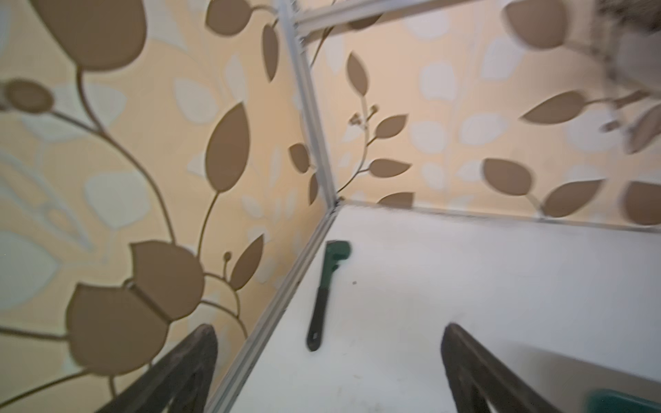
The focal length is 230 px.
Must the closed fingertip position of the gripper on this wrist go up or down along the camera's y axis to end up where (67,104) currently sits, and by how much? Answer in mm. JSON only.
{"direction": "up", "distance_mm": 143}

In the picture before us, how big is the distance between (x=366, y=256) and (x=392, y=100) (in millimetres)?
324

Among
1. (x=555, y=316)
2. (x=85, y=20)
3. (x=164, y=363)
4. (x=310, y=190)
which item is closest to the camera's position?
(x=164, y=363)

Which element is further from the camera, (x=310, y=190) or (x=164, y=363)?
(x=310, y=190)

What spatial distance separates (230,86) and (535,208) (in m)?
0.656

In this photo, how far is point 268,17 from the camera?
438 millimetres

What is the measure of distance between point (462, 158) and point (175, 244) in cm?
56.2

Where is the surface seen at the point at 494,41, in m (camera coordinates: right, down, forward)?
(0.274, -0.257, 0.383)

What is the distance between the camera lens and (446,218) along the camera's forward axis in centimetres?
55.3

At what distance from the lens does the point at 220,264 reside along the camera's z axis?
39.2cm

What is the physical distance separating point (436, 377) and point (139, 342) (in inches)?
15.67

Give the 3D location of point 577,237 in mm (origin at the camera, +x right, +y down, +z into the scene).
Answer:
(476, 55, 442)

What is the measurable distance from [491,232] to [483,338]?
0.229m

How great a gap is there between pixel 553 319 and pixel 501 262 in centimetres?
10.7

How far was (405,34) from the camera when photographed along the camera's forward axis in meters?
0.425

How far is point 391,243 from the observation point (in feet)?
1.734

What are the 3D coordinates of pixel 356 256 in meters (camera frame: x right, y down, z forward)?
(0.060, 0.105, 0.519)

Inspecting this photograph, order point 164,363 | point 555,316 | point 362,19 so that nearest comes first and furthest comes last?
1. point 164,363
2. point 555,316
3. point 362,19

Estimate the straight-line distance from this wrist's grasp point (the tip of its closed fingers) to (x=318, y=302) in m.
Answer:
0.360

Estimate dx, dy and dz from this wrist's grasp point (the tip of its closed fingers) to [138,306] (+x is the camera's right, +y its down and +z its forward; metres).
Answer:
(-0.239, 0.066, 0.193)

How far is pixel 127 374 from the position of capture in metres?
0.282

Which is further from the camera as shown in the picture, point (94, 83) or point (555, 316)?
point (555, 316)

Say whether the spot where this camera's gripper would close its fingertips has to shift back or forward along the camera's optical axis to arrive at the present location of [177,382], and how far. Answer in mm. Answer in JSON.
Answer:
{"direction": "back", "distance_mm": 23}

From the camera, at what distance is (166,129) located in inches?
11.78

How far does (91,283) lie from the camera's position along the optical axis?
24.6 centimetres

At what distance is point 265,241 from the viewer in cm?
48.8

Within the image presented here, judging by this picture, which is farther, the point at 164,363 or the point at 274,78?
the point at 274,78
